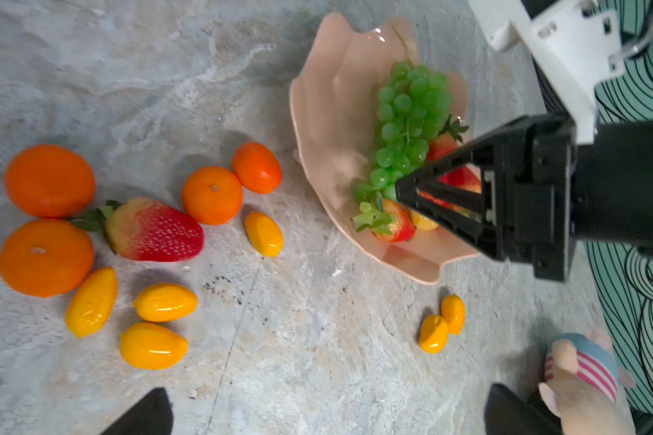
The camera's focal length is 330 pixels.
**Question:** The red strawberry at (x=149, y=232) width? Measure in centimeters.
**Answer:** 3.7 cm

